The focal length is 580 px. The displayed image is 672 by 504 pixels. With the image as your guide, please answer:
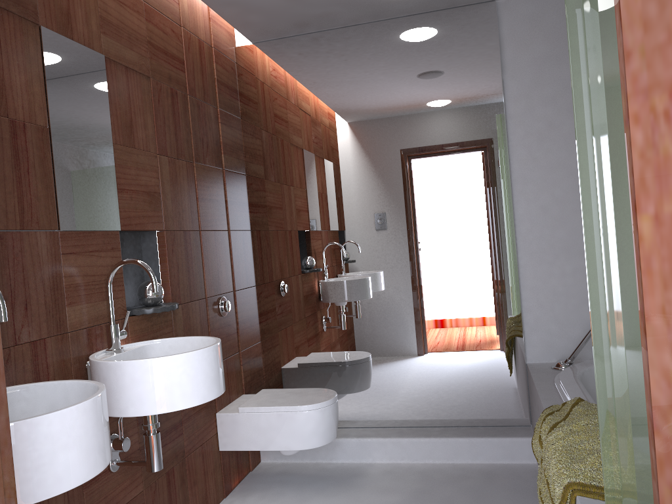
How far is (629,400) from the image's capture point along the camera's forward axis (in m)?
1.11

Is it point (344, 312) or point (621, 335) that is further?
point (344, 312)

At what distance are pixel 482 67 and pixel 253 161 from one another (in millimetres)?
1332

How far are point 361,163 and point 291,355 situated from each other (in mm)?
1144

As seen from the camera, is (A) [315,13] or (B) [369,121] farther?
(B) [369,121]

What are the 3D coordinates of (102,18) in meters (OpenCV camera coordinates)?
(-0.85, -0.85, 2.11)

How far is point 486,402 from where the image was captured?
3.05 metres

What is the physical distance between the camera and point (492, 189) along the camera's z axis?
300cm

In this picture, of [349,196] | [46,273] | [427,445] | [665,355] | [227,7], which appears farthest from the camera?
[349,196]

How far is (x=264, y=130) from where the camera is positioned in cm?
328

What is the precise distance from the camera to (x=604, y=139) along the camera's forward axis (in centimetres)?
113

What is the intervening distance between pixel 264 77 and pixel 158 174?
1.13 metres

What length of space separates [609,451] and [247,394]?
208 centimetres

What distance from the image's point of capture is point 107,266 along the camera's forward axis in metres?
2.03

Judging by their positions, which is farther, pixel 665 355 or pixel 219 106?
pixel 219 106

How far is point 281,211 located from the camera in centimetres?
327

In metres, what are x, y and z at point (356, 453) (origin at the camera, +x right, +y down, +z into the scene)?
(0.11, 1.06, 3.06)

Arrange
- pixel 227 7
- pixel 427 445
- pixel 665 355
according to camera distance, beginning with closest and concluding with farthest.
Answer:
pixel 665 355
pixel 227 7
pixel 427 445

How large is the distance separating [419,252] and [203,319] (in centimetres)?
118

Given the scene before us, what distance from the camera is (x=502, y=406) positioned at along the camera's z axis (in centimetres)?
303

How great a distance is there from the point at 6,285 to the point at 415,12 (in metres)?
2.37

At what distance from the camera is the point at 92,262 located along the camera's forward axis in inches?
76.9

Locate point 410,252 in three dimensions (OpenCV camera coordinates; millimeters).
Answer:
(398, 5, 3112)
